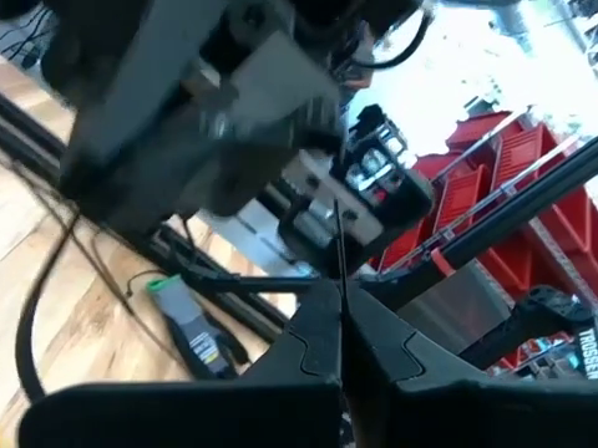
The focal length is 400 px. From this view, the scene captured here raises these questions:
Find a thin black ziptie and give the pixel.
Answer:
(339, 254)

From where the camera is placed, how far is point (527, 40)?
3497 mm

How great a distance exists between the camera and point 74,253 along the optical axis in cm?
50.7

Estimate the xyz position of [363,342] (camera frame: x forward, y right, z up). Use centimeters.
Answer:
(7.3, 1.2, -2.2)

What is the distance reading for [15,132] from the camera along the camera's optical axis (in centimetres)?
54.2

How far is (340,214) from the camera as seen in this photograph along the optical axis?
162mm

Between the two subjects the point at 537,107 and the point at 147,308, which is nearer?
the point at 147,308

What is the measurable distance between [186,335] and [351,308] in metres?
0.503

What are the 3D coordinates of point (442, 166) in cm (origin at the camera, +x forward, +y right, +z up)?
(230.6, 82.5, 33.2)

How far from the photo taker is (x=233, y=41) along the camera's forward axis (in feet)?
0.371

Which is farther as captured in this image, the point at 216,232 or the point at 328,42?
the point at 216,232

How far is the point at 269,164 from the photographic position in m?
0.134

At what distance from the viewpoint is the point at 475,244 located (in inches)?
23.08

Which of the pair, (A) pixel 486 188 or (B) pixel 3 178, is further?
(A) pixel 486 188

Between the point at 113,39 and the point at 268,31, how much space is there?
1.72 inches

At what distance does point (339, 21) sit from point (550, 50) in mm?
4190

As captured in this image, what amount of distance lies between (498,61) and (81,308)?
405.1 cm

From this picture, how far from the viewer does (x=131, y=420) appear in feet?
0.116
